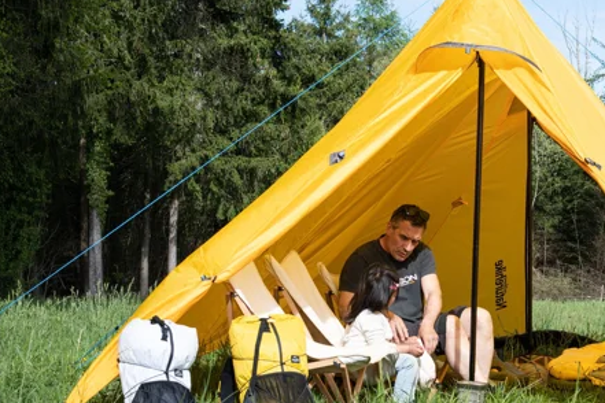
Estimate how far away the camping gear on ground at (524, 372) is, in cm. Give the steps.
Edge pixels: (490, 371), (548, 372)
True size ≈ 33.9 cm
Size in pixels = sqrt((548 - 490)^2 + (372 - 371)^2) = 58 px
Focal length ≈ 920 px
Distance = focal length * true size / size in pixels = 920 * 33.9 / 58 = 537.7 cm
